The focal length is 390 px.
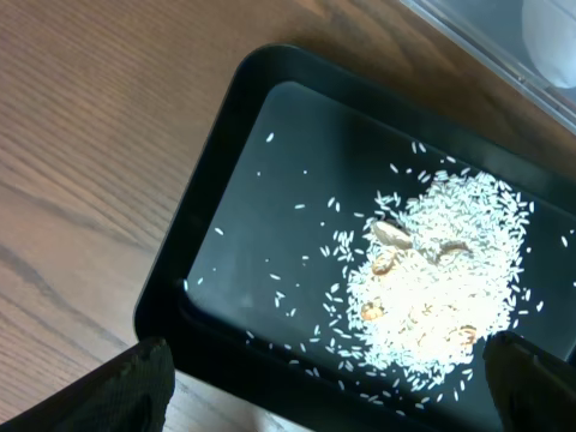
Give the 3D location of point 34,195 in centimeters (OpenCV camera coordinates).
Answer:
(-16.4, -1.4, 26.9)

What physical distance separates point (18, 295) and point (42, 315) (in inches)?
0.80

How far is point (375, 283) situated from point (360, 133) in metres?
0.09

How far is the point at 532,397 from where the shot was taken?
73 mm

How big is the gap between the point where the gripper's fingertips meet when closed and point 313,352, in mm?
170

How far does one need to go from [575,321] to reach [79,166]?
336 mm

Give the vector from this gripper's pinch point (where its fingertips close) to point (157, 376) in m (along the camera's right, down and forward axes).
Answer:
(-0.040, 0.005, 0.003)

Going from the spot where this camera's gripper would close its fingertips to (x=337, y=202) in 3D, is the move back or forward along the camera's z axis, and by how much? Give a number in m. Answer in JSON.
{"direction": "forward", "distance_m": 0.148}

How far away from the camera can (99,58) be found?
25.5 cm

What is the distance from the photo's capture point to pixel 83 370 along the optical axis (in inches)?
10.99

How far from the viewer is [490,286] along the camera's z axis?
0.770 ft

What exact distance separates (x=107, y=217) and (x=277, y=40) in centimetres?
15.7

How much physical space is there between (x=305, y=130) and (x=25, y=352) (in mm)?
243

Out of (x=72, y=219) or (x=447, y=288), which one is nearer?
(x=447, y=288)

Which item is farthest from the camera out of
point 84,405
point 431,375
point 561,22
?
point 431,375

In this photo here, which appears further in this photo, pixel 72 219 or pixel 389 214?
pixel 72 219

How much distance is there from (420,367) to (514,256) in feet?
0.31

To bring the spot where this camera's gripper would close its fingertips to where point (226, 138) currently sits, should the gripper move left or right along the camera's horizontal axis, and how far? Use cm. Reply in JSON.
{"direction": "left", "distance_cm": 4.2}

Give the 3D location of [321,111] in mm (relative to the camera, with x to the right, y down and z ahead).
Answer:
(21, -64, 238)

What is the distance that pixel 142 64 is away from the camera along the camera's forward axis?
0.25m

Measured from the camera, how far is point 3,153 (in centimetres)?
26.8

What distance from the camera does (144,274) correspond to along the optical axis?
267 mm

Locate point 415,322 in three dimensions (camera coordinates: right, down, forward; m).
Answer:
(0.081, 0.067, 0.240)

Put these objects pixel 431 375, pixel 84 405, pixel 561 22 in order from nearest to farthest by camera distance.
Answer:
1. pixel 84 405
2. pixel 561 22
3. pixel 431 375

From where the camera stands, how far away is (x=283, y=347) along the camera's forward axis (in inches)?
10.15

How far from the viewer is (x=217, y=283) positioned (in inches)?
10.17
